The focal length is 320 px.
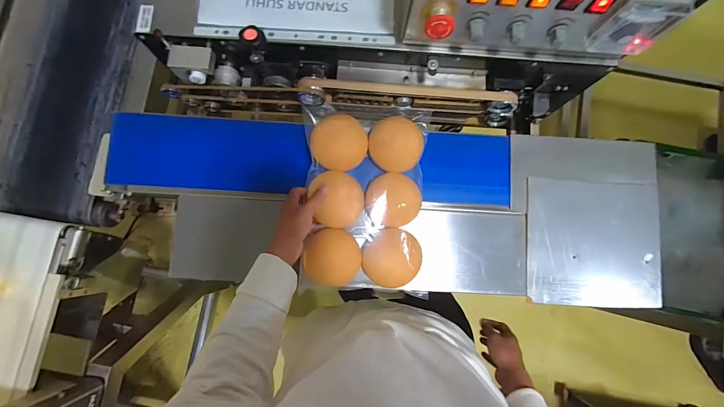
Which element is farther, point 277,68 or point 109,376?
point 109,376

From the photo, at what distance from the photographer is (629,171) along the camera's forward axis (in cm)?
59.2

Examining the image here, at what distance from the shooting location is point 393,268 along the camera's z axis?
21.68 inches

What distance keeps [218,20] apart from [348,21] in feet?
0.640

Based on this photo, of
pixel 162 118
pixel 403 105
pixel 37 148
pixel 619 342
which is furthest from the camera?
pixel 619 342

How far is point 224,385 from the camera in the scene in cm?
34.3

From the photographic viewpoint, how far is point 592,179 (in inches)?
24.41

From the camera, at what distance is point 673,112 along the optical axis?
1.402 metres

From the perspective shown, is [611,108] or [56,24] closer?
[56,24]

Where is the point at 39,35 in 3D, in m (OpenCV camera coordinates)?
(-0.717, -0.374, 0.707)

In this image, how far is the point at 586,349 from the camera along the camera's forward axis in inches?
51.53

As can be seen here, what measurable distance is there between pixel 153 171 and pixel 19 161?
0.313m

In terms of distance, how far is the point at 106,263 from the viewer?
49.22 inches

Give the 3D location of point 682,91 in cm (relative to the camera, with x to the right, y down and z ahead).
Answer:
(136.1, -47.4, 134.6)

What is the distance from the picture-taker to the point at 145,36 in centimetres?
47.9

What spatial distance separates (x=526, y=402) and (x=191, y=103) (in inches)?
28.08

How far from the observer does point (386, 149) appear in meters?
0.566

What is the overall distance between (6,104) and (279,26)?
66.4 centimetres

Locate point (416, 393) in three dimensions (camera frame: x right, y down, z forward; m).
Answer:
(0.051, 0.177, 0.294)

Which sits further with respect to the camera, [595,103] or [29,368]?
[595,103]

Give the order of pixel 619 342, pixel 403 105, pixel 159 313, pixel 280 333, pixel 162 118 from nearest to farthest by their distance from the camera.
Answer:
1. pixel 280 333
2. pixel 403 105
3. pixel 162 118
4. pixel 159 313
5. pixel 619 342

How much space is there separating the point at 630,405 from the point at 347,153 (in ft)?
5.317

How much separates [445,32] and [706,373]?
1.633 metres
